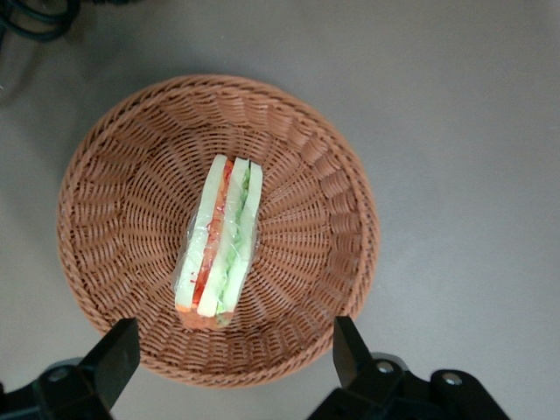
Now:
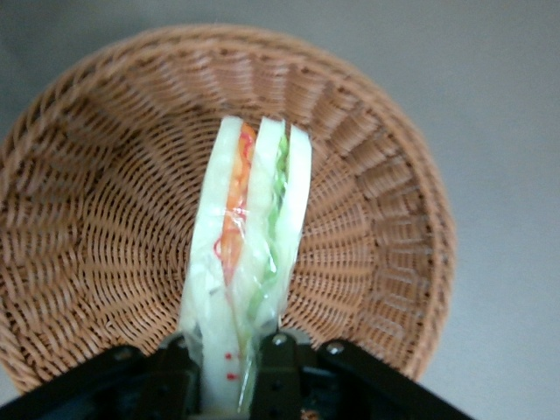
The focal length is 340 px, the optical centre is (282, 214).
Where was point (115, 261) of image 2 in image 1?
[144, 228]
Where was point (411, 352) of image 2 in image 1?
[343, 309]
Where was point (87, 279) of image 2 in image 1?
[125, 239]
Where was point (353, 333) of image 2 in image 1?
[311, 296]
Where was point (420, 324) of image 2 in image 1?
[351, 290]
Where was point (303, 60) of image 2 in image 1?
[276, 102]
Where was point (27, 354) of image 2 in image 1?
[86, 284]
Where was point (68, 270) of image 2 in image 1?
[112, 232]
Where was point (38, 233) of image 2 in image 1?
[95, 204]
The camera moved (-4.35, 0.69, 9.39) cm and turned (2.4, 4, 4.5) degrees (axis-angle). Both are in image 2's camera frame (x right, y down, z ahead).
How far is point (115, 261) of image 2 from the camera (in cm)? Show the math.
Match in image 1: (144, 228)
Lens distortion: small
Corrected for the turn = (144, 228) rotated by (-2.4, -4, -4.5) degrees = (117, 255)
Disparity in y = 255 - 261 = -6 px, too small to triangulate
Depth by eye ~ 24.6 cm
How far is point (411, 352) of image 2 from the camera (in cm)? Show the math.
Match in image 1: (343, 309)
Lens distortion: small
Corrected for the turn = (343, 309) rotated by (-2.4, -4, -4.5) degrees = (327, 319)
Disparity in x = 327 - 411 = -84 px
Pixels from centre = 327 - 282 = 45 px
Depth = (focal length * move right - pixels from centre * move ahead) / disparity = (340 * (-4.35) - 45 * 9.39) / (-84) = (-1479 - 422.55) / (-84) = -1901.55 / (-84) = 22.6 cm
